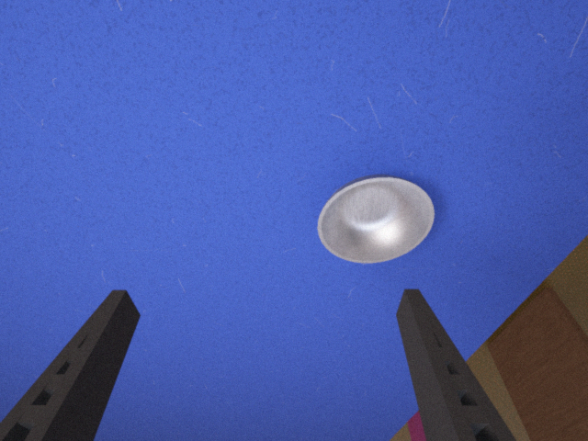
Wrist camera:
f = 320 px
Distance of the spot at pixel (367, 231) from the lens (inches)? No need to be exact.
11 inches.
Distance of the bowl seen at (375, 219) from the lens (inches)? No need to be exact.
11 inches.
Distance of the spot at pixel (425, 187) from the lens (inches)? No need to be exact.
10 inches.
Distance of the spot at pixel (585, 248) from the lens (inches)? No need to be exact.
61 inches.
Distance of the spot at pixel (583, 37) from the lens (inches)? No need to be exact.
8 inches.
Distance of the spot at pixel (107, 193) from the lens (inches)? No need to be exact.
11 inches.
